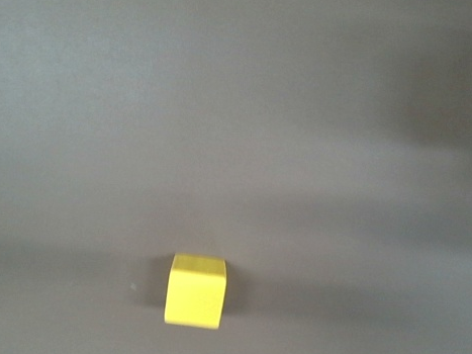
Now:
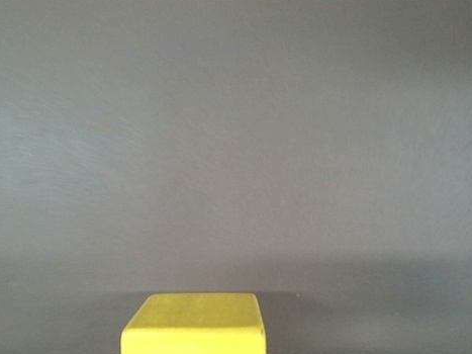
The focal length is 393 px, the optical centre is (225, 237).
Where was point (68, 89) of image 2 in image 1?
[125, 116]
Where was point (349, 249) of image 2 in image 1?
[278, 228]
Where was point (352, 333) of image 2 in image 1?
[274, 273]
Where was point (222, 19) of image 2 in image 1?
[223, 86]
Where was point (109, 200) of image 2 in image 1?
[145, 185]
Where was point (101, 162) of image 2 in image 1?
[142, 162]
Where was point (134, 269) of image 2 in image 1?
[156, 226]
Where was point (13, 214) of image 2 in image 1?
[87, 187]
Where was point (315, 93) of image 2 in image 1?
[272, 138]
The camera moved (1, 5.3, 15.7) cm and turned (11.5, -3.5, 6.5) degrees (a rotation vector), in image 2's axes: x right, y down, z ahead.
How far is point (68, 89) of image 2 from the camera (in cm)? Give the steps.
In image 1: (125, 116)
Lens distortion: small
Corrected for the turn = (125, 116) rotated by (-11.5, 3.5, -6.5) degrees = (145, 209)
Shift in y = 209 - 89 = 120 px
Pixels from centre = 209 - 237 = -28 px
Depth = (focal length × move down - pixels from centre × move ahead) / shift = (393 × 5.3 - (-28) × 15.7) / 120 = (2082.9 - (-439.6)) / 120 = 2522.5 / 120 = 21.0 cm
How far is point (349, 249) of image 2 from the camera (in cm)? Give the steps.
In image 1: (278, 228)
Lens distortion: small
Corrected for the turn = (278, 228) rotated by (-11.5, 3.5, -6.5) degrees = (307, 300)
Shift in y = 300 - 249 = 51 px
Pixels from centre = 300 - 237 = 63 px
Depth = (focal length × move down - pixels from centre × move ahead) / shift = (393 × 5.3 - 63 × 15.7) / 51 = (2082.9 - 989.1) / 51 = 1093.8 / 51 = 21.4 cm
